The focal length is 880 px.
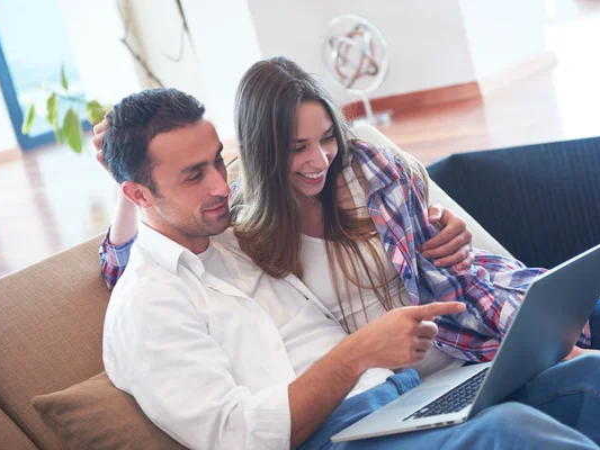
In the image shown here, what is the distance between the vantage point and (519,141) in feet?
12.7

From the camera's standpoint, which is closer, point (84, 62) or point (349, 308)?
point (349, 308)

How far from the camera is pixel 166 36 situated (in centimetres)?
639

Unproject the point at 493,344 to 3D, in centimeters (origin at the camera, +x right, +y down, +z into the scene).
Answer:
(40, 25, 180)

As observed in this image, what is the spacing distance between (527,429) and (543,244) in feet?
4.36

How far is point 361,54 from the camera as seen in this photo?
18.5 feet

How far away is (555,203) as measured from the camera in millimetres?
2399

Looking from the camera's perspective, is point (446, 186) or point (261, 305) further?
point (446, 186)

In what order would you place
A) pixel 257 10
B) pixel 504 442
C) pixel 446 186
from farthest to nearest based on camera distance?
1. pixel 257 10
2. pixel 446 186
3. pixel 504 442

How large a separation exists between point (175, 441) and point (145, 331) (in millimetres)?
202

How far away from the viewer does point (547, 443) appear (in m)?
1.18

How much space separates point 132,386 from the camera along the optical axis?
1521mm

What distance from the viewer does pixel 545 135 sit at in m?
3.85

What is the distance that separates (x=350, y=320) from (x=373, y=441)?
47cm

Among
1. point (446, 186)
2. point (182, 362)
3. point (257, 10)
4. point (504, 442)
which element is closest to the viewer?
point (504, 442)

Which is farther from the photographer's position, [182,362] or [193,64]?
[193,64]

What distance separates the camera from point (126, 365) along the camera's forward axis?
1.54 meters

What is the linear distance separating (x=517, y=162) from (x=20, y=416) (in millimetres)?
1480

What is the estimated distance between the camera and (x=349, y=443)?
4.62 ft

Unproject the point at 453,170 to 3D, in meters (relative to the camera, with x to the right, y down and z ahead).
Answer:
(0.45, -0.16, 2.58)

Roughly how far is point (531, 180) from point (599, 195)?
0.19m

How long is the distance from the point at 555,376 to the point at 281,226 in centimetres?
64

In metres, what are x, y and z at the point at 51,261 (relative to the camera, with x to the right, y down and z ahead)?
(-0.53, 0.08, 1.88)
